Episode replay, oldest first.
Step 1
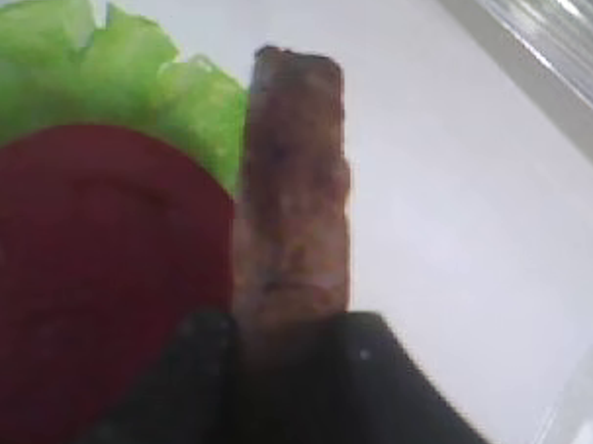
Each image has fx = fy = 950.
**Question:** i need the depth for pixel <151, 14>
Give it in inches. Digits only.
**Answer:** 8.7

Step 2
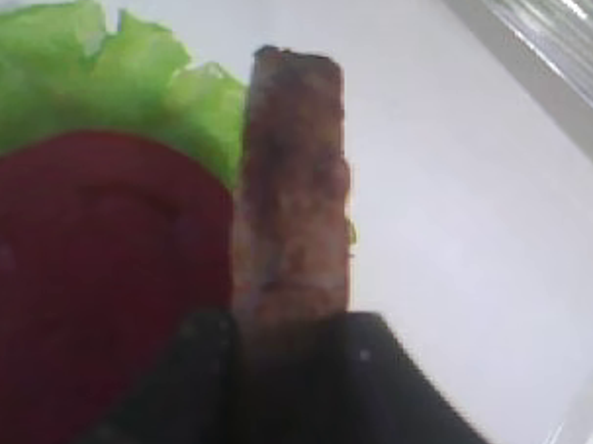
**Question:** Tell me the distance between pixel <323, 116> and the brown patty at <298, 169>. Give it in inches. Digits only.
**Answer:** 0.4

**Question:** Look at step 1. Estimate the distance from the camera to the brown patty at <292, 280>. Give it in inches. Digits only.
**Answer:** 4.5

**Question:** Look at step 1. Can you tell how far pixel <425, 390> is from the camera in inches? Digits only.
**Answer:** 3.8

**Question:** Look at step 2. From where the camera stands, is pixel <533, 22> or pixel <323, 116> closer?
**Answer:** pixel <323, 116>

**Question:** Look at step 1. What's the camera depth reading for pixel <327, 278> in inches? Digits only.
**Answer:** 4.6

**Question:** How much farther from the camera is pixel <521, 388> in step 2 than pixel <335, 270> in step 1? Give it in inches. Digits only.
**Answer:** 5.7

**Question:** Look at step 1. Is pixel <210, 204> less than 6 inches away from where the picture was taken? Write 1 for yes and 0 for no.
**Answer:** 0

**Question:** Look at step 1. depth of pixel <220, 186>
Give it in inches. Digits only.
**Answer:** 8.2

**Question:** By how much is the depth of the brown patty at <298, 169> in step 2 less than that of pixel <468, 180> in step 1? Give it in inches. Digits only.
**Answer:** 5.4

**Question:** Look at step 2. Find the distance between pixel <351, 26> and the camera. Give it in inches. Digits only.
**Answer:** 9.4

